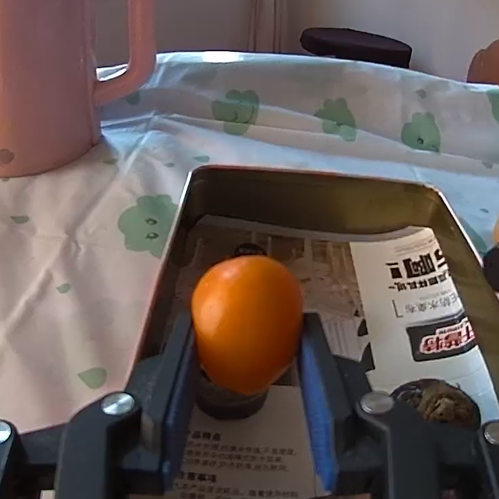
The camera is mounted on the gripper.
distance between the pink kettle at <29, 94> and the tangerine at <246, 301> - 27.7 cm.
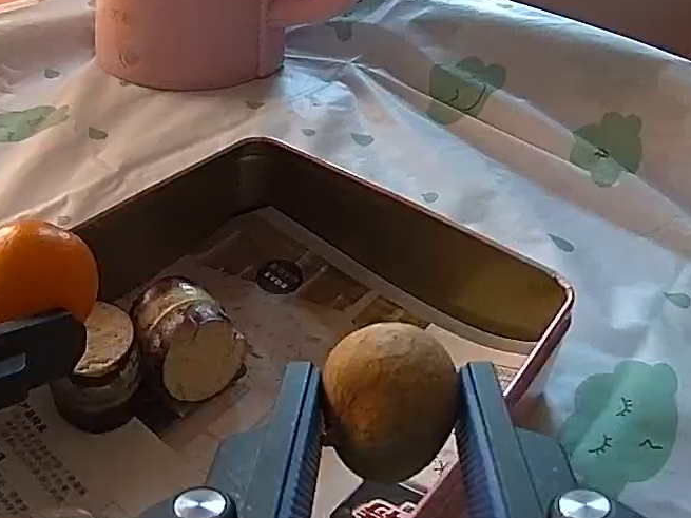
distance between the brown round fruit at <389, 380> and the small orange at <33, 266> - 9.7 cm.
